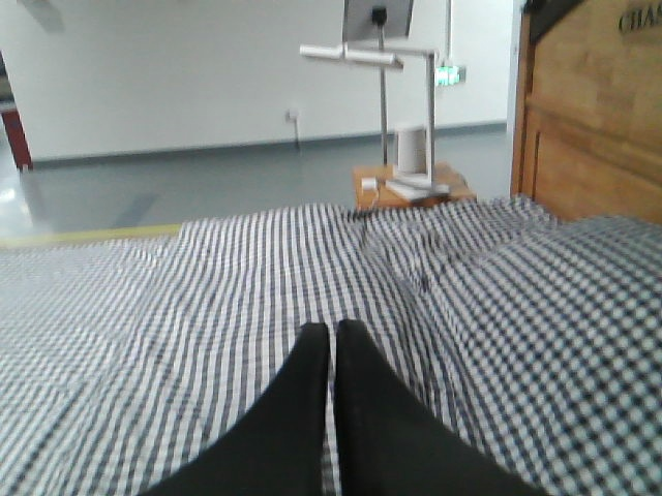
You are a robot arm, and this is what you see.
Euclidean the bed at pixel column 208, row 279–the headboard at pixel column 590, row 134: 89 centimetres.
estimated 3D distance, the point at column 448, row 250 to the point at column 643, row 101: 47 centimetres.
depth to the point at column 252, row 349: 81 centimetres.
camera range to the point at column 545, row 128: 136 centimetres.
